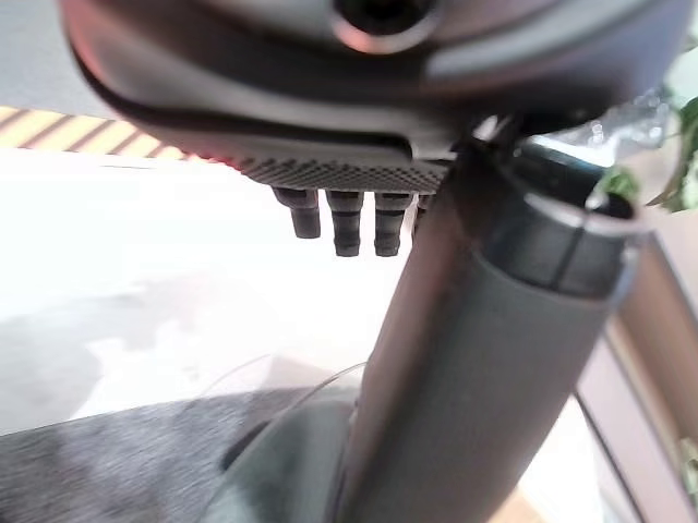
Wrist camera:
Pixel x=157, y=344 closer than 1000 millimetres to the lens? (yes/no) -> yes
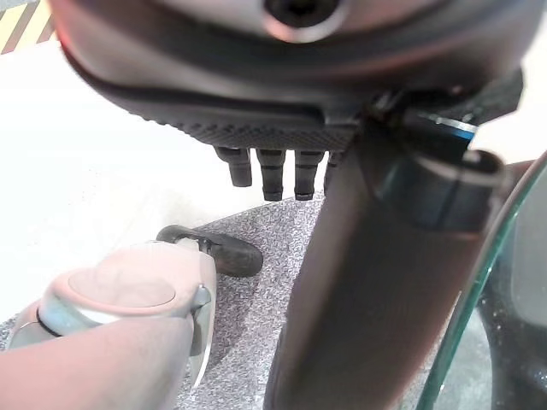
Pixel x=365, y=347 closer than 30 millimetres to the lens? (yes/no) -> no
